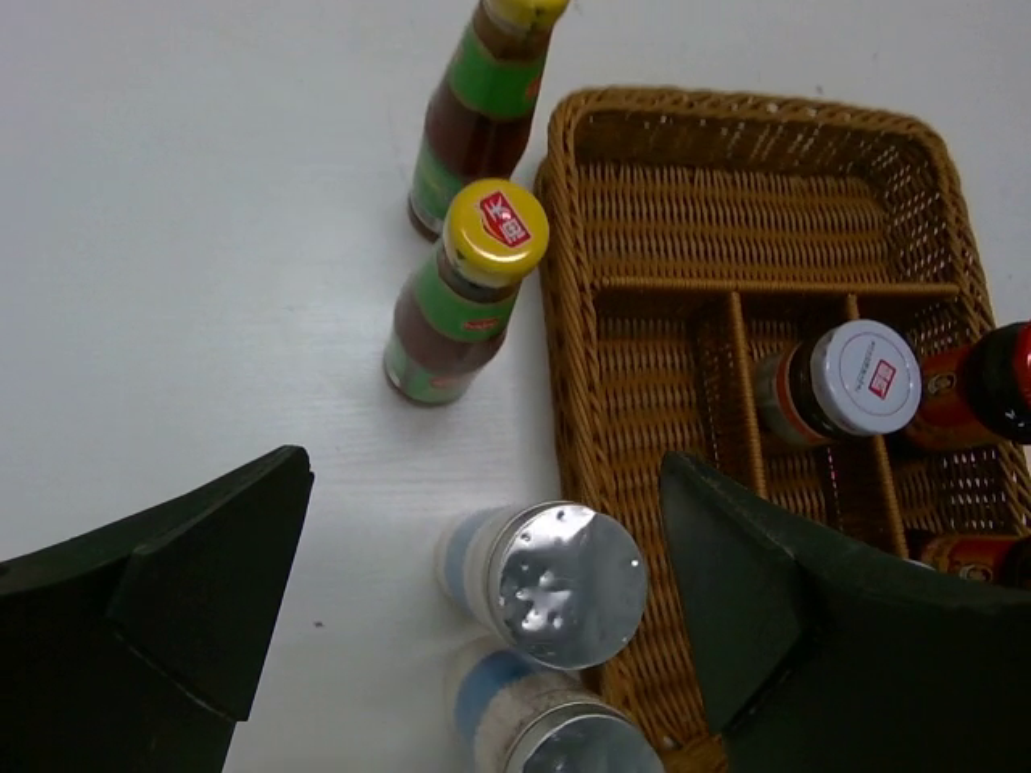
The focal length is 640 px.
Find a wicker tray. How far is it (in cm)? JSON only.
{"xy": [728, 226], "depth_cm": 44.3}
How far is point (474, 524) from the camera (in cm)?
30.2
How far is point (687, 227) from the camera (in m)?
0.433
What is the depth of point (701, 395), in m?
0.406
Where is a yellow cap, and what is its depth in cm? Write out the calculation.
Pixel: (495, 226)
Opposite edges: (457, 194), (533, 269)
Size in pixels = sqrt((533 - 457)**2 + (269 - 194)**2) = 107 px
Real size ~ 3.3 cm
Depth = focal length * real size / size in pixels = 640 * 3.3 / 107 = 19.7 cm
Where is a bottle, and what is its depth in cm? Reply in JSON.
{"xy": [485, 97], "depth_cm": 26.9}
